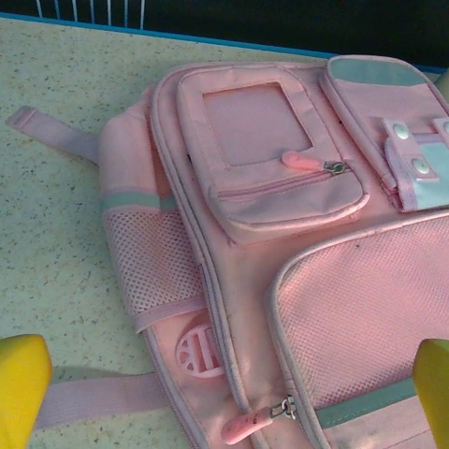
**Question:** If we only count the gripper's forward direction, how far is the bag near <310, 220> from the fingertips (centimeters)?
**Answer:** About 14.2 cm.

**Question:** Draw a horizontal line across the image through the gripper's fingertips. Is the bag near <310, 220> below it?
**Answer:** No.

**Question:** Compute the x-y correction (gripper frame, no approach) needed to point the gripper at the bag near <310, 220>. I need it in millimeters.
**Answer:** Right 50 mm, down 31 mm.

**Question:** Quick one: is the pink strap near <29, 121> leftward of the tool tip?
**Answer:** Yes.

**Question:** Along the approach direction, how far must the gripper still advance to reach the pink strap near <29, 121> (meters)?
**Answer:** About 0.268 m.

